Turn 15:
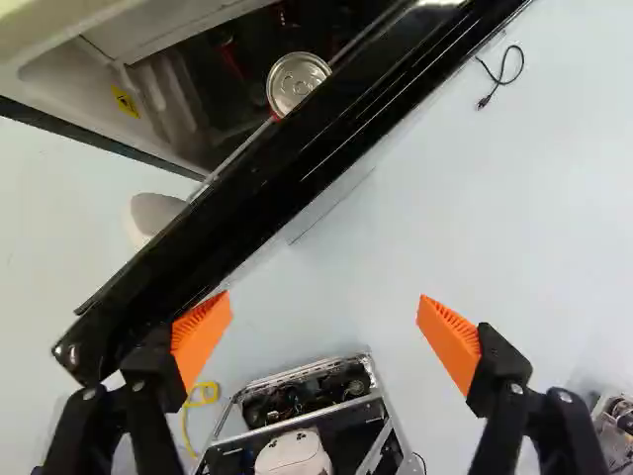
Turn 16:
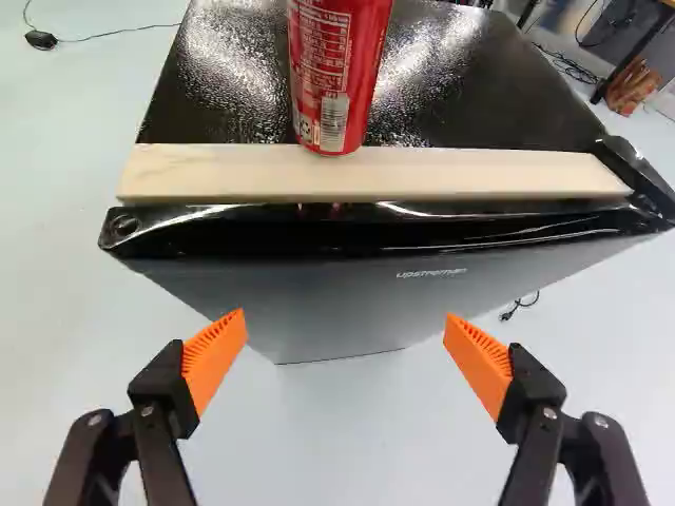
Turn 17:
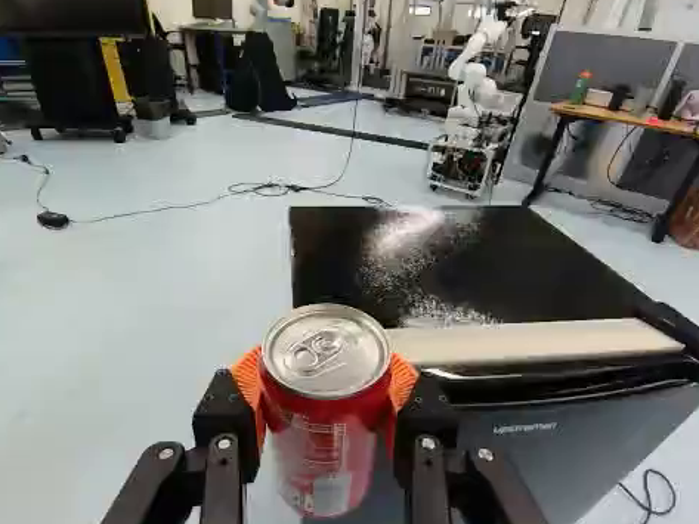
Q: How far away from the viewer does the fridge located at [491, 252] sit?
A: Looks like 22.3 inches.
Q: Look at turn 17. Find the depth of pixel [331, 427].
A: Maybe 5.4 inches.
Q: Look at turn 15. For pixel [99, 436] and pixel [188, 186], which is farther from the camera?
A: Farther: pixel [188, 186]
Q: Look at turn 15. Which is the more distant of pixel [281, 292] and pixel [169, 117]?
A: Pixel [281, 292] is farther.
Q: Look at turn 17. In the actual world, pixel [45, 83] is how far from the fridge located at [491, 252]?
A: Close to 177.3 inches.
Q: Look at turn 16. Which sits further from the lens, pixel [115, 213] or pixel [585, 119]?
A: Pixel [585, 119] sits farther back.
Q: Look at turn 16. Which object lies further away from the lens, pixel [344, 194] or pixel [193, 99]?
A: My answer is pixel [193, 99].
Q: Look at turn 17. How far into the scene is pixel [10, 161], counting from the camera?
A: 118.8 inches or so.
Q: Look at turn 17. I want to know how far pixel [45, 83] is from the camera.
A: The depth is 131.2 inches.
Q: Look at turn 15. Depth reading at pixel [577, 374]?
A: Its depth is about 40.2 inches.
